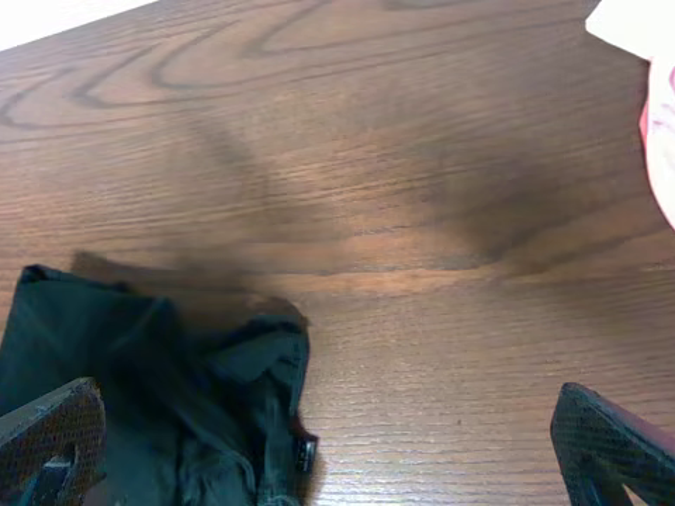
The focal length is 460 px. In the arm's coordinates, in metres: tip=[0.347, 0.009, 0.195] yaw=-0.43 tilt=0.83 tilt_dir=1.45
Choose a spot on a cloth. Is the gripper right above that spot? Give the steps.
Cloth: pixel (201, 394)
Going straight down, the gripper lands at: (434, 420)
Gap right in the image ≈ -0.142 m
Gap up in the image ≈ 0.014 m
Image right, in the arm's axes = (cos(yaw), sin(yaw)) = (cos(-0.43), sin(-0.43)) = (0.909, -0.417)
Image up, in the arm's axes = (-sin(yaw), cos(yaw)) = (0.417, 0.909)
Move = gap right × image right + gap up × image up = -0.142 × (0.909, -0.417) + 0.014 × (0.417, 0.909) = (-0.123, 0.072) m
Target = tip + move = (0.347, 0.009) + (-0.123, 0.072) = (0.224, 0.081) m
Distance to move = √((-0.123)² + 0.072²) = 0.143 m
Lined up (within 0.02 m)? 0.143 ≥ 0.02, so no
